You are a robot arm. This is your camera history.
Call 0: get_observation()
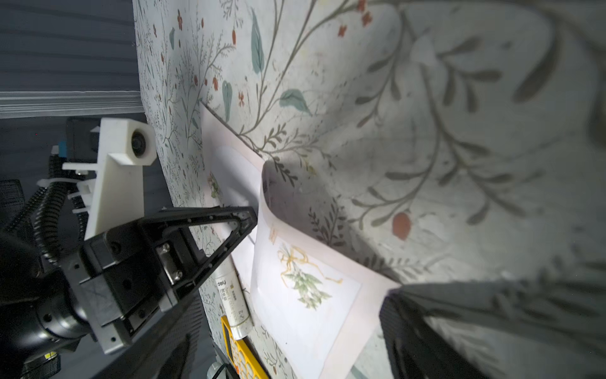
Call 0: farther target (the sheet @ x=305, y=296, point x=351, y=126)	sheet @ x=305, y=296
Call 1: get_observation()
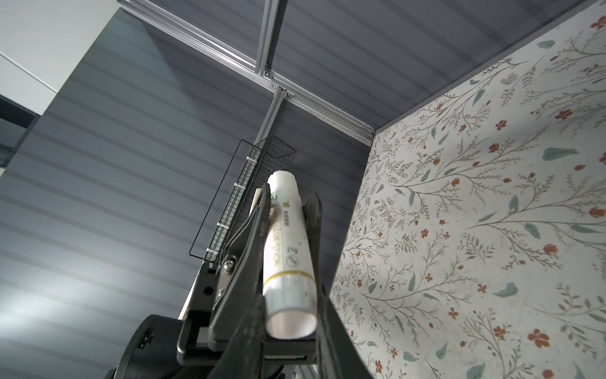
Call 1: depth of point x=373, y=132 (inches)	32.2
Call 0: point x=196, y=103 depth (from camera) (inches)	9.6
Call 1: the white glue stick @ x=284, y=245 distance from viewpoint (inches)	4.1
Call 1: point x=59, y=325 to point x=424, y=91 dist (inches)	43.6
